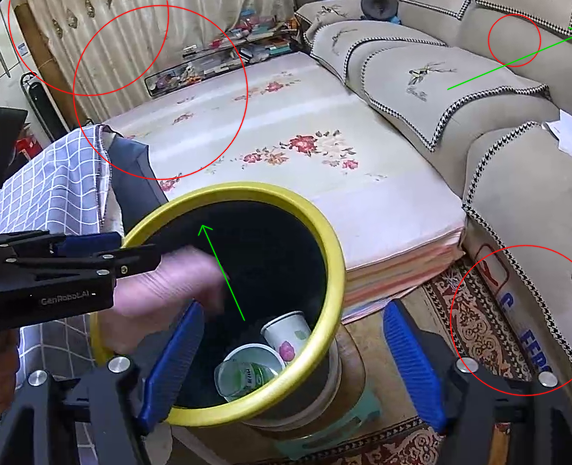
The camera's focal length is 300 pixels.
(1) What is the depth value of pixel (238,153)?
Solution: 48 in.
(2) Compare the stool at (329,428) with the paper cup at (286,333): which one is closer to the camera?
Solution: The paper cup.
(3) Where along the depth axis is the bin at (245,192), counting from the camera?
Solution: 12 in.
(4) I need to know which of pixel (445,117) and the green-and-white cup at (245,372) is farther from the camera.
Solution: Pixel (445,117).
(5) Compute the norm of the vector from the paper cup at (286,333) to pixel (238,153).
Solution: 39 in.
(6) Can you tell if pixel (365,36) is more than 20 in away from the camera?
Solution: Yep.
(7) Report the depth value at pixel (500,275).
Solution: 26 in.
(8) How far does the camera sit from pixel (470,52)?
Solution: 41 in.
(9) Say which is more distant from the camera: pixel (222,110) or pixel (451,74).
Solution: Pixel (222,110).
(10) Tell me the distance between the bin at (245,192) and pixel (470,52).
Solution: 55 in.
